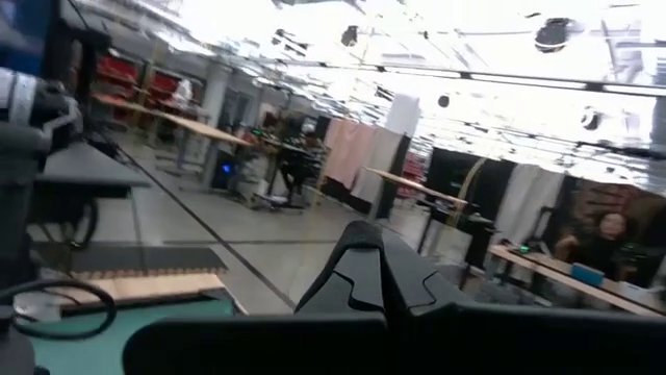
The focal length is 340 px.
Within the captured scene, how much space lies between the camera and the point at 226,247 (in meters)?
3.194

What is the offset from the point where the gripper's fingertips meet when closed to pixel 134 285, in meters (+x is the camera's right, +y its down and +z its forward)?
(-0.423, 0.179, 0.566)

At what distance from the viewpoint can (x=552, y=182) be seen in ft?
11.239

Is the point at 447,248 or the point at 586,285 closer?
the point at 586,285

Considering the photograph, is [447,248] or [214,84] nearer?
[447,248]

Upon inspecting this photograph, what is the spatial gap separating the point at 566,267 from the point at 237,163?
418.3 centimetres

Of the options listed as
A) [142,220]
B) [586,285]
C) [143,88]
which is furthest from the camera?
[143,88]

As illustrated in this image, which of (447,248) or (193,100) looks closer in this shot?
(447,248)

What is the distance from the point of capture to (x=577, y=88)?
3.653 meters

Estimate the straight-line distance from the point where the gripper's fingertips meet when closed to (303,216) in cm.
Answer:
500.5

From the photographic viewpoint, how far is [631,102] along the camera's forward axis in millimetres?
3381

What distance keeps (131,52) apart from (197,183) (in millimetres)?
1993

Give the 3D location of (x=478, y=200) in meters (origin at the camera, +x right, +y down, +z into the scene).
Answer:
(1.365, 0.114, 3.253)

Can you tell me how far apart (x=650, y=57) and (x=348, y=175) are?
12.249 ft

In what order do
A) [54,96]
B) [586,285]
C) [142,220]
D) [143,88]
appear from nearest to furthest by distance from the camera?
[54,96], [586,285], [142,220], [143,88]

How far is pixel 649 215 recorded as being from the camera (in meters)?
2.932

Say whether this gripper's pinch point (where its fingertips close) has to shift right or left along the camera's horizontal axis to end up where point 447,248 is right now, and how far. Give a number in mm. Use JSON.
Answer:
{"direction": "right", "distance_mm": 1154}

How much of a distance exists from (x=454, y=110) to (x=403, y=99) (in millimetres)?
802

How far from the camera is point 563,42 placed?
3596 millimetres

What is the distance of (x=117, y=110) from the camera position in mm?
4719

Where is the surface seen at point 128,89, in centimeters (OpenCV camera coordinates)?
(-295.1, -140.5, 468.6)

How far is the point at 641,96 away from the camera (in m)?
3.307

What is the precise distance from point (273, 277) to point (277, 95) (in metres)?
3.171

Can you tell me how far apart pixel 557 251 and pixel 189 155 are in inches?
199.06

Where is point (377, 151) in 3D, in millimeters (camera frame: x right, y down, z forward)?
(610, -573, 5188)

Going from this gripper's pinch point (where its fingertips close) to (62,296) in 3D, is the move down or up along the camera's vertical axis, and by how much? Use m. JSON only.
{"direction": "down", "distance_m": 0.162}

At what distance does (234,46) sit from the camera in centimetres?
490.6
